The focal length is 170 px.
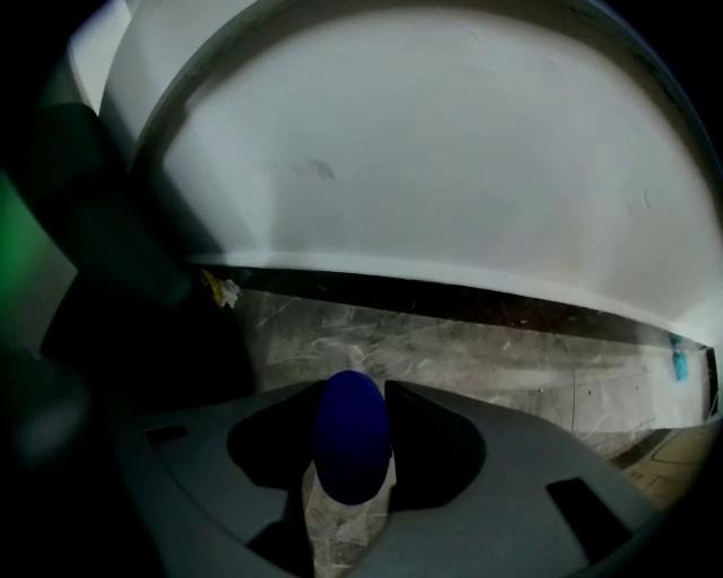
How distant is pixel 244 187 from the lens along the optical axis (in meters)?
0.14

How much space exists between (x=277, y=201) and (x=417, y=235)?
0.465 feet

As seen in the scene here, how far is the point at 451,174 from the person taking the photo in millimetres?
95

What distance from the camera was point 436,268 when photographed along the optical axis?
184 mm

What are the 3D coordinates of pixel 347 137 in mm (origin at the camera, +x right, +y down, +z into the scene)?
(-8, -102, 87)

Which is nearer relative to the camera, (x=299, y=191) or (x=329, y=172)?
(x=329, y=172)

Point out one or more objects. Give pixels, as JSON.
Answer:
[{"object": "dark blue bottle", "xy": [351, 435]}]

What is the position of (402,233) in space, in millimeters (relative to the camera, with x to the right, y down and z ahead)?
(42, -60, 157)

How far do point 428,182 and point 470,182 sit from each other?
0.099ft

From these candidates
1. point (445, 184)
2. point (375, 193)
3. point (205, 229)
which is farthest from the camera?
point (205, 229)

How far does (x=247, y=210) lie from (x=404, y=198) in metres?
0.17

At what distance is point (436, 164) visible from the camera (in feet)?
0.30

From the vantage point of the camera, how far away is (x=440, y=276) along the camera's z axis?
183 mm

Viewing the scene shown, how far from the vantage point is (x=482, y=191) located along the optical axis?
97mm

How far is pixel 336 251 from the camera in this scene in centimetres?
20.7

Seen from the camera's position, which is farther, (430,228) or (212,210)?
(212,210)

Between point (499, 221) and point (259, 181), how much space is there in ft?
0.71

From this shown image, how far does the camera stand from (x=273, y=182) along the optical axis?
0.13 m
